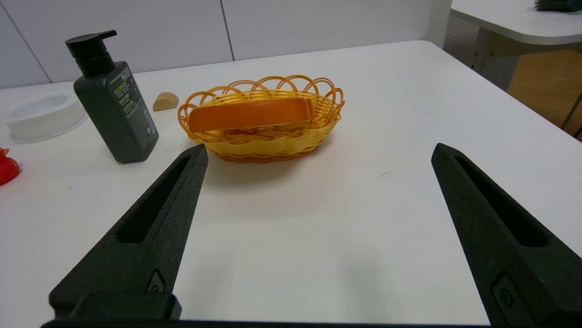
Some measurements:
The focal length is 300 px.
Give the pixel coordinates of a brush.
This photo doesn't show any brush.

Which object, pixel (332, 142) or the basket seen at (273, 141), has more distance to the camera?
Pixel (332, 142)

